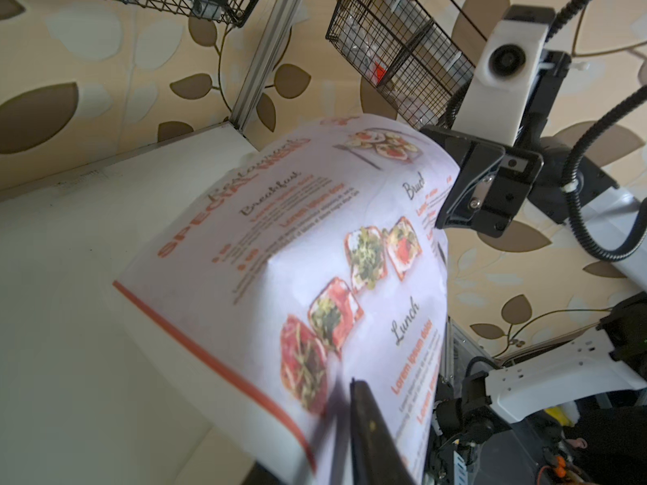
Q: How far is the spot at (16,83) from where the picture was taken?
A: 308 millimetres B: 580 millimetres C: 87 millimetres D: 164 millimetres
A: A: 308 millimetres
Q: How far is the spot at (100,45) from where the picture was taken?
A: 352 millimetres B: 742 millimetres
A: A: 352 millimetres
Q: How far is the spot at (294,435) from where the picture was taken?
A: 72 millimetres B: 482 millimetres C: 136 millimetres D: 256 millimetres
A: A: 72 millimetres
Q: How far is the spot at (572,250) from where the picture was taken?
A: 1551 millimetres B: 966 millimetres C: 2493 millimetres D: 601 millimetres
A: D: 601 millimetres
